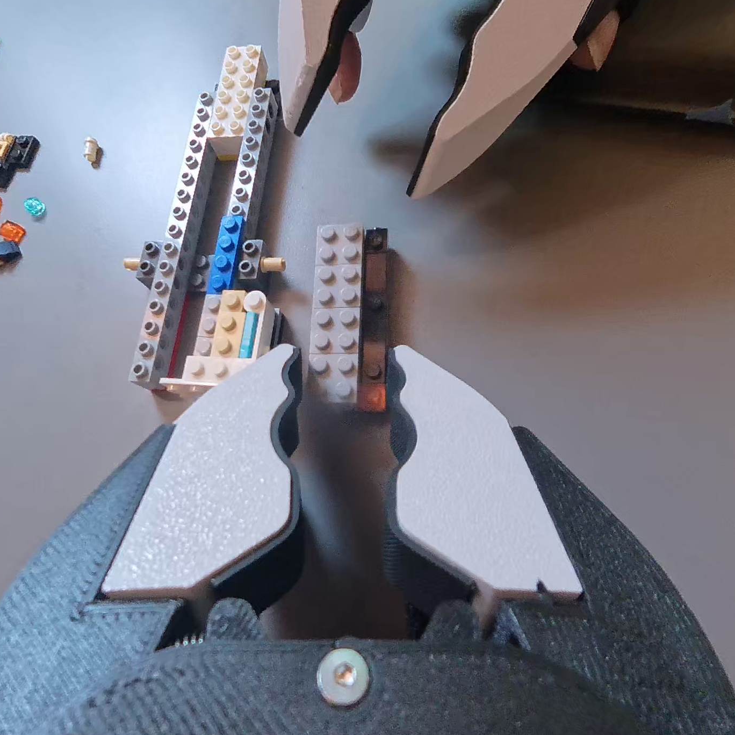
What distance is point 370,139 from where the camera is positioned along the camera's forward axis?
0.183 metres

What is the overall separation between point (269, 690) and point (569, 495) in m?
0.059

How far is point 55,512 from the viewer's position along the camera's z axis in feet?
0.482

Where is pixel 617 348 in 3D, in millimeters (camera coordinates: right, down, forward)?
(80, -6, 144)

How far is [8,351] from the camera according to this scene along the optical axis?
171mm

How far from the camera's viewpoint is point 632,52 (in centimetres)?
16.6

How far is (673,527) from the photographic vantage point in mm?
126

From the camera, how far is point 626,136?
0.169 meters

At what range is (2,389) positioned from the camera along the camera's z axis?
16.5cm

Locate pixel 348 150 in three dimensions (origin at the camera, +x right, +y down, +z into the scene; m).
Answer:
(-0.009, -0.090, 0.183)

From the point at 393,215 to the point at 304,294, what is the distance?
0.152 ft

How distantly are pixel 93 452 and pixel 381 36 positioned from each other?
21.4 centimetres

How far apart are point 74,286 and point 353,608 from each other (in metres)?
0.167

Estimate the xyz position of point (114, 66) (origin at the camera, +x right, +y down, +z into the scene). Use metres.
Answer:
(-0.128, -0.151, 0.217)

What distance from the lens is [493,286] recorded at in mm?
156

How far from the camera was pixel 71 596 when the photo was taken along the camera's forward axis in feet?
0.191
